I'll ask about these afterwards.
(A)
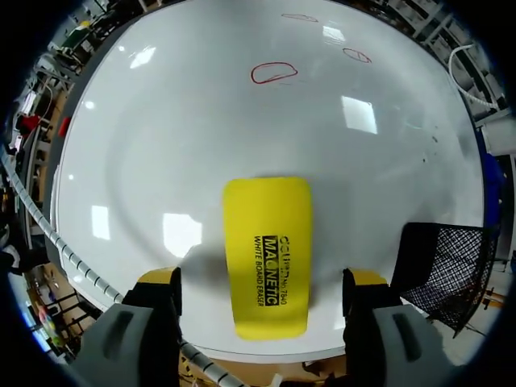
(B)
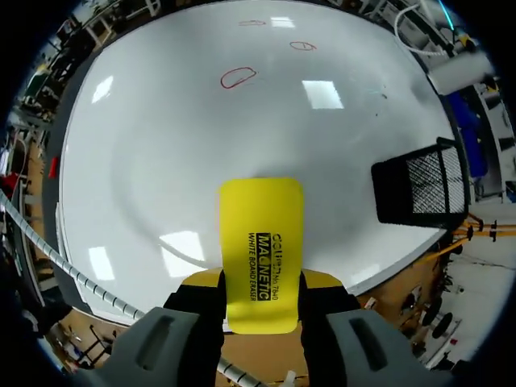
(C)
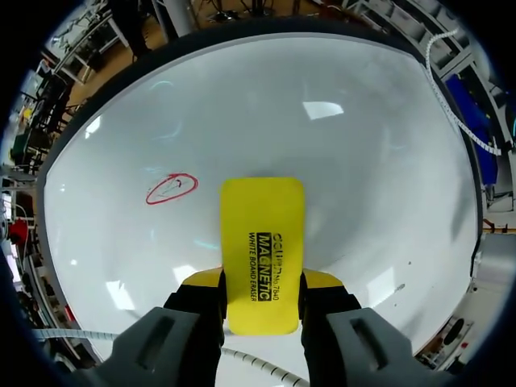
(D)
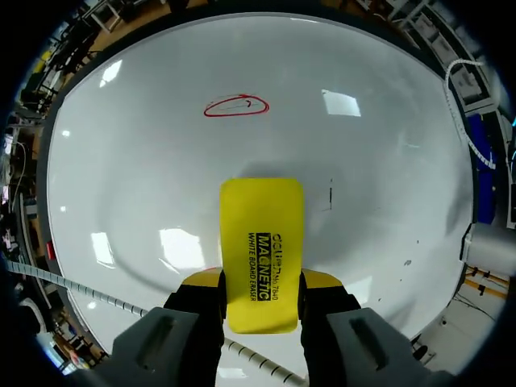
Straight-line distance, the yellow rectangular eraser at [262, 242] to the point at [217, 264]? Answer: 0.061m
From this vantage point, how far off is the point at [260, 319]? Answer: 0.085m
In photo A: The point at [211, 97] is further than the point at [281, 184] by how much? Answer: 0.029m
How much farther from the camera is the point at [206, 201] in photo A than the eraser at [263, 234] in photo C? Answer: 0.029m
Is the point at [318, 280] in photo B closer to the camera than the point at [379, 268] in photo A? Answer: yes
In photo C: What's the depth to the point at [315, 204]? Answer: 0.122m
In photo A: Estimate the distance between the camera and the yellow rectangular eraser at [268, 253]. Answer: 0.091m
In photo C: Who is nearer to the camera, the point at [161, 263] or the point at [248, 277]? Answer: the point at [248, 277]
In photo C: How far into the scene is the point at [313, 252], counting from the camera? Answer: 0.120m
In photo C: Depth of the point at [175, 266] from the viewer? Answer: 0.118m
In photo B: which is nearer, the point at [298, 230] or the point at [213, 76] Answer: the point at [298, 230]
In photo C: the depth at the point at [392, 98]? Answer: 0.132m
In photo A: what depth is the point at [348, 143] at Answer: 0.122m
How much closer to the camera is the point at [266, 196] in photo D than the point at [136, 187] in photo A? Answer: 0.026m
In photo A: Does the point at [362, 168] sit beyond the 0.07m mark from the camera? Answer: yes
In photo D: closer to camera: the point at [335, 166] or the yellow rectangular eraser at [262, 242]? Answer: the yellow rectangular eraser at [262, 242]
